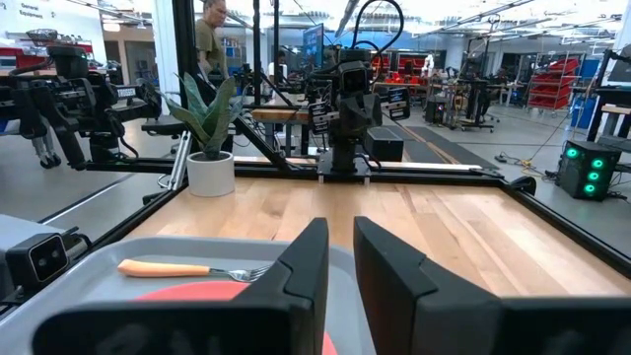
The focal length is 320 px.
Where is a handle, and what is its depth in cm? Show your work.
Pixel: (136, 269)
Opposite edges: (118, 267), (208, 274)
Size in pixels = √((208 - 118)² + (274 - 267)²) = 90 px
True size ≈ 11.1 cm
Distance = focal length · true size / size in pixels = 320 · 11.1 / 90 = 39.5 cm
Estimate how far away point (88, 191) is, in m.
2.816
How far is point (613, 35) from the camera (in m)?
4.458
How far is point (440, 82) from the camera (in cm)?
491.4
